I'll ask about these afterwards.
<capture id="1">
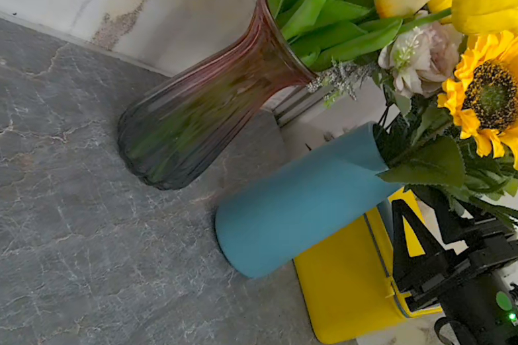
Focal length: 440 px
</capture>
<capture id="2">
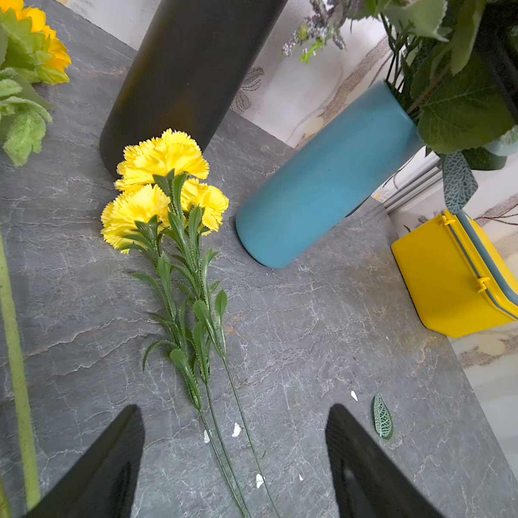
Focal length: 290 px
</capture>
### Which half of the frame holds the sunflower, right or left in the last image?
Left

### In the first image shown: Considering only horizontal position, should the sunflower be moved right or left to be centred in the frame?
Left

